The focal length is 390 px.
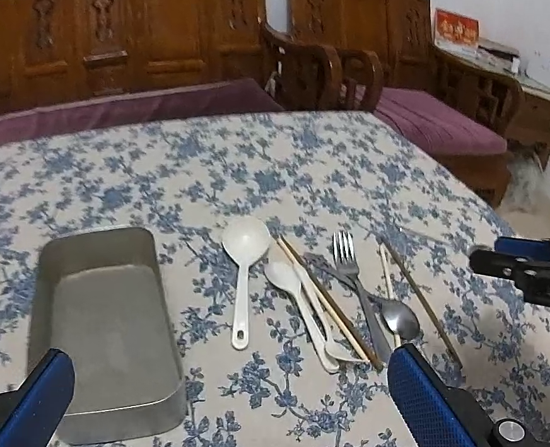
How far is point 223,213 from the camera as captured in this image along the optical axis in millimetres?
514

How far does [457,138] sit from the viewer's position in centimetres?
113.4

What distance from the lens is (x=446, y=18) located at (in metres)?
1.553

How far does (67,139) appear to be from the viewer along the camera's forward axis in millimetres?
674

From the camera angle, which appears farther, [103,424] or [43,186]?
[43,186]

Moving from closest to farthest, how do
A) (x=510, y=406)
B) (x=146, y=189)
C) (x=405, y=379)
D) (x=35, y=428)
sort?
(x=35, y=428)
(x=405, y=379)
(x=510, y=406)
(x=146, y=189)

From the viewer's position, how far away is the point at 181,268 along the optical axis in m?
0.422

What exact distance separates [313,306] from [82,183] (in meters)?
0.403

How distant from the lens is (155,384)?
29.9cm

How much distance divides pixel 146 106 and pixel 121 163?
0.609m

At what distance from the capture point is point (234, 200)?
0.542 metres

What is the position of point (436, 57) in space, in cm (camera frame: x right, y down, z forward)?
(75.3, -75.7, 155.0)

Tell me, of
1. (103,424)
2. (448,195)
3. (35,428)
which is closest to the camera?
(35,428)

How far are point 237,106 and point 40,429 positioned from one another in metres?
1.170

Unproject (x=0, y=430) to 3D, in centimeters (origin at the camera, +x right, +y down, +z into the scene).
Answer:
(-6.1, 4.7, 6.2)

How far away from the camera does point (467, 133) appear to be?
1171 millimetres

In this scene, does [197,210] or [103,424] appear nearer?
[103,424]

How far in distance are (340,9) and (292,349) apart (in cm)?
147.0

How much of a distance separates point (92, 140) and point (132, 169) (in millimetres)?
163

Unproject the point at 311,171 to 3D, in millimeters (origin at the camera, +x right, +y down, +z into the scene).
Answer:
(60, -85, 636)

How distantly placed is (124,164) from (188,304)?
1.081 feet

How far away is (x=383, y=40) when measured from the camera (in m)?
1.511

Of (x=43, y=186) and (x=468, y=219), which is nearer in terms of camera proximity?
(x=43, y=186)
